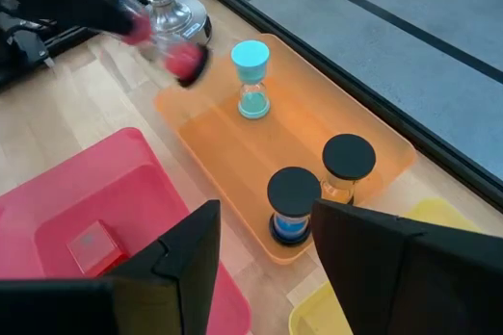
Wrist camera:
Operator: the teal cap near (251,51), width
(in millimetres) Answer in a sentence.
Robot: In reality, the teal cap near (251,51) is 39 mm wide.
Operator: How far would I have to move to get from the teal cap near (251,51) to the red tray near (110,186) in a straight line? (in millimetres) Answer in a sentence.
Robot: From the teal cap near (251,51) to the red tray near (110,186) it is 245 mm.
Operator: How much distance separates the camera from the orange tray near (240,147)? (in millimetres) Answer in a sentence.
Robot: The camera sees the orange tray near (240,147) at a depth of 415 mm.
